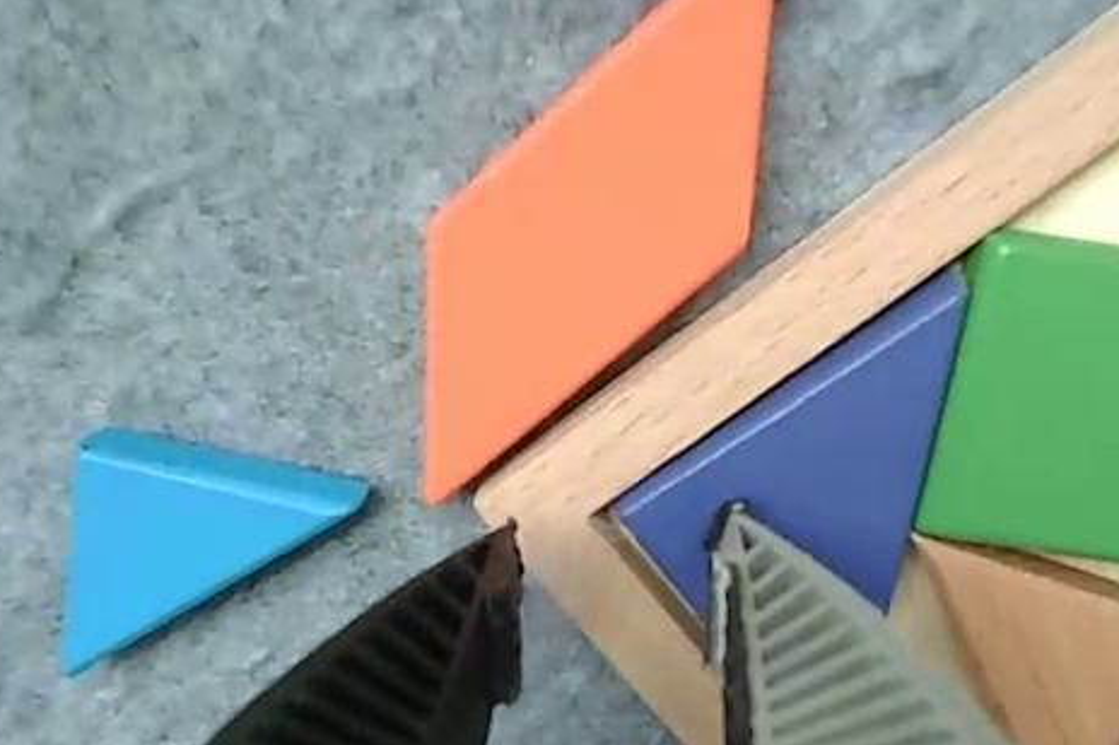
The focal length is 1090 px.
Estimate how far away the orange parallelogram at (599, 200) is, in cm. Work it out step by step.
Real size ~ 2.6 cm
Edges: (529, 125), (691, 300)
Size in the image = sqrt((691 - 529)**2 + (300 - 125)**2) = 238 px
Depth = focal length * real size / size in the image = 1090 * 2.6 / 238 = 11.9 cm
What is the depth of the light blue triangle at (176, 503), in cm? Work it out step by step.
Real size ~ 2.3 cm
Edges: (133, 429), (227, 592)
Size in the image = sqrt((227 - 133)**2 + (592 - 429)**2) = 188 px
Depth = focal length * real size / size in the image = 1090 * 2.3 / 188 = 13.3 cm
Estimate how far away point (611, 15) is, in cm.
12.0
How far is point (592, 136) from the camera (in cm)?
11.6
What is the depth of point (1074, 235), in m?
0.123
